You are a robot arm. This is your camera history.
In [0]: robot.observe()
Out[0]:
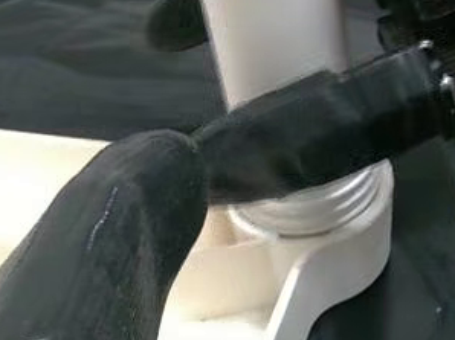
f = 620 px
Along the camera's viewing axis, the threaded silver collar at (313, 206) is 18 cm out.
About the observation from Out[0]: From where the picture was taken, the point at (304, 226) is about 19 cm away.
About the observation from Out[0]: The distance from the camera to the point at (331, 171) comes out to 15 cm.
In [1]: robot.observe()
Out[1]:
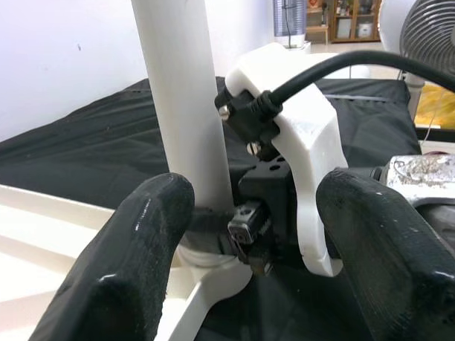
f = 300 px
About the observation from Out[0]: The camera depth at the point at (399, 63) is 14 cm.
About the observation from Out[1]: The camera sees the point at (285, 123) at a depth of 12 cm.
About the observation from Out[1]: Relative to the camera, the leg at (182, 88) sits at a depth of 16 cm.
